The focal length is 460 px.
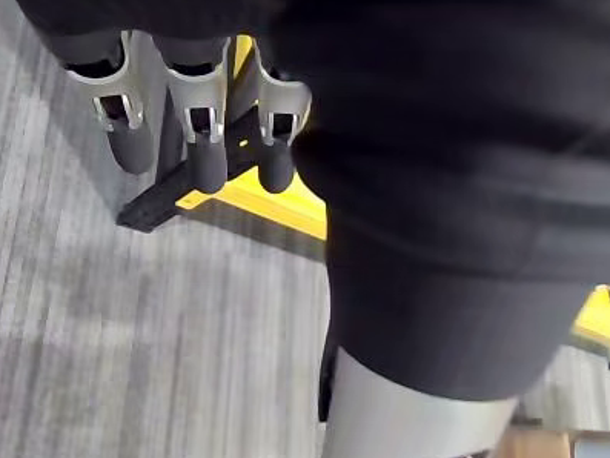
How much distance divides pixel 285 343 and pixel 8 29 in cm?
57.9

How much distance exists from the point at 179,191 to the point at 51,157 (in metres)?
0.163

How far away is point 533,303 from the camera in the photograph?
0.206 feet

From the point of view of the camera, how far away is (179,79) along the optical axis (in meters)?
0.148

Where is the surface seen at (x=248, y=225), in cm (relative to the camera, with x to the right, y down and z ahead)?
(-9.5, -0.5, 76.1)

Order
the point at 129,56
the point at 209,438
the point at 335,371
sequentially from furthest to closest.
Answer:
the point at 209,438
the point at 129,56
the point at 335,371

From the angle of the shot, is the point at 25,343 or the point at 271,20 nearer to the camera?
the point at 271,20

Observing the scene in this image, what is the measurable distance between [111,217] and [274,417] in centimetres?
38.2

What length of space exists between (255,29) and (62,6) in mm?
34

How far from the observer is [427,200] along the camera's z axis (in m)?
0.057

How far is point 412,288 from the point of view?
6.5 centimetres

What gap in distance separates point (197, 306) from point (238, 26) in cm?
62.4

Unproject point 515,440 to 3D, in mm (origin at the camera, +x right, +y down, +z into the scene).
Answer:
(505, 509, 1103)

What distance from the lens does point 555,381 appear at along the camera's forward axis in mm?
1338

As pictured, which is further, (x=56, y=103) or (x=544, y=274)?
(x=56, y=103)

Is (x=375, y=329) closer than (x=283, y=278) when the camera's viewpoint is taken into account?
Yes

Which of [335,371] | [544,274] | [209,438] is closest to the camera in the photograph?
[544,274]

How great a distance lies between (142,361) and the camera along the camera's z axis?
597 mm

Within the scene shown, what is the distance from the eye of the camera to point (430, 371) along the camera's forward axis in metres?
0.069

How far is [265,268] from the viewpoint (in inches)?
29.89

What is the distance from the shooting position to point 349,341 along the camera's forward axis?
78 millimetres

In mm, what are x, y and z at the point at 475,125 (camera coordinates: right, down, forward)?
(19, -11, 52)

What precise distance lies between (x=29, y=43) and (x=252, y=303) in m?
0.467
